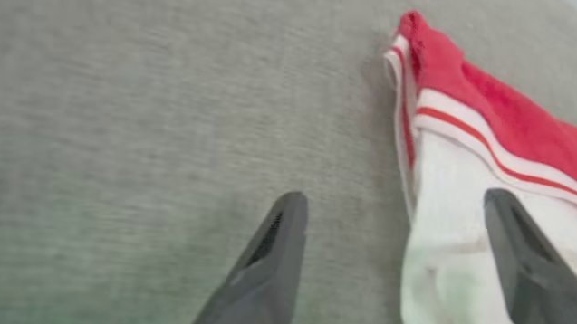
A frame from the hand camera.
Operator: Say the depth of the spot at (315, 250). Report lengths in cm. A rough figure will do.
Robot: 14 centimeters
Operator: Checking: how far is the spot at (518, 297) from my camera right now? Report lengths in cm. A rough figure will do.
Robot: 7 centimeters
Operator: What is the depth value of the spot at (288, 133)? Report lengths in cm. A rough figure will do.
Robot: 16 centimeters
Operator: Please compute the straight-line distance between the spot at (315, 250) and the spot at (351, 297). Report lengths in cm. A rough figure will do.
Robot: 2 centimeters
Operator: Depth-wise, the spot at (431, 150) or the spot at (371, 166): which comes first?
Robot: the spot at (431, 150)
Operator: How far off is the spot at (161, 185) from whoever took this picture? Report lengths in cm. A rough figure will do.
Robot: 14 centimeters
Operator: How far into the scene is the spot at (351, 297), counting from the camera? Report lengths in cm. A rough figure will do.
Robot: 14 centimeters
